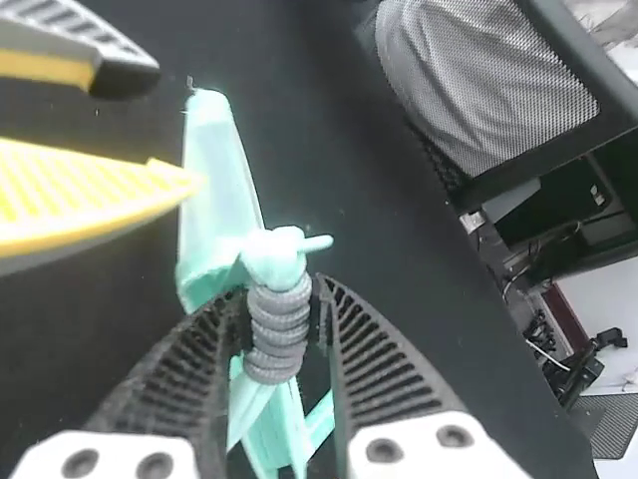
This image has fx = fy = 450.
The estimated depth of the point at x=600, y=372 from the camera is 158.2cm.
From the camera, the point at x=400, y=57 is more distant than the point at x=420, y=342 by 35.5cm.
In this image, the depth of the point at x=369, y=285 is roughly 39.6cm.
The distance from the camera to the point at x=367, y=258 is 40.6cm.
The point at x=560, y=439 lies at roughly 44.0cm from the camera.
By my estimate, the point at x=124, y=139 is 33.2cm from the camera.
As the crow flies, the point at x=420, y=342 to the point at x=124, y=139 is 29.3cm.
Going straight from the point at x=369, y=285 to the point at x=600, y=372 covers 158.4cm.
